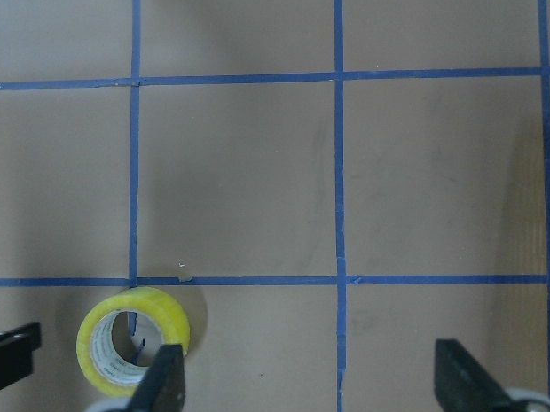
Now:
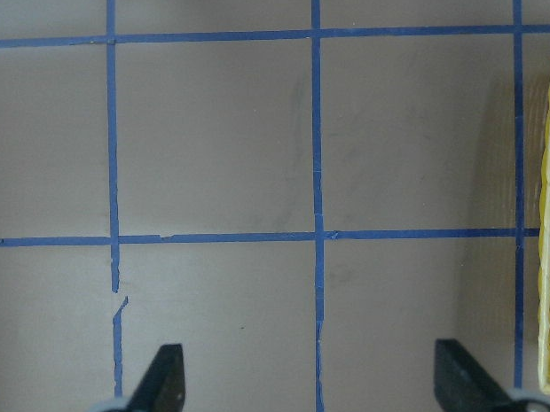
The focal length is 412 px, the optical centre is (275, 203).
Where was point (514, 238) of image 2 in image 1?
[545, 286]
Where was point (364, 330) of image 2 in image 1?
[388, 379]
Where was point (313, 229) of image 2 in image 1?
[335, 274]
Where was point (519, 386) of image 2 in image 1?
out of view
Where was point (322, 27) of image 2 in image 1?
[345, 69]
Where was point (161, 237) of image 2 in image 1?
[180, 279]
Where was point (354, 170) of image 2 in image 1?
[377, 213]
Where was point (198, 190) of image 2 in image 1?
[218, 232]
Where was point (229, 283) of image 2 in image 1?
[248, 328]
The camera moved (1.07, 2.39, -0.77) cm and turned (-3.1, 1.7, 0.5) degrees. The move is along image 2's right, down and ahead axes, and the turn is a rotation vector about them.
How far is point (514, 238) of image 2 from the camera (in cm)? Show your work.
In image 1: (545, 286)
Lens distortion: small
Corrected for the turn = (545, 286) rotated by (3.1, -1.7, -0.5) degrees = (526, 259)
Parallax in y = 259 - 238 = 21 px
Pixels from centre = 259 - 203 = 56 px
Depth = (focal length * move down - pixels from centre * move ahead) / parallax = (412 * 2.39 - 56 * (-0.77)) / 21 = (984.68 - (-43.12)) / 21 = 1027.8 / 21 = 48.9 cm
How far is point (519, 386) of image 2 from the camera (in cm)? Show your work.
In image 1: out of view, so can't triangulate
Estimated depth ≈ 48.6 cm
